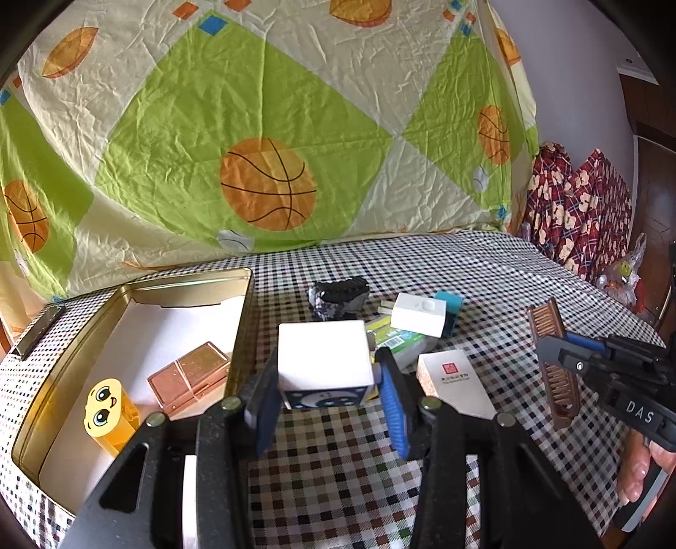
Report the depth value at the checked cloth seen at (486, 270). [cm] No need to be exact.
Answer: ~39 cm
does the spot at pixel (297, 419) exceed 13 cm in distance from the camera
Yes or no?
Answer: Yes
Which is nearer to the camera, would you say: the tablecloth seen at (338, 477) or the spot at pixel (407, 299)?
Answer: The tablecloth seen at (338, 477)
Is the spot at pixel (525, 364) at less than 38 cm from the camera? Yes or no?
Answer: Yes
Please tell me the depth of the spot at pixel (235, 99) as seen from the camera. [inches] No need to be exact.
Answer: ~12 in
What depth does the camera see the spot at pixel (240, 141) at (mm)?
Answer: ~330 mm
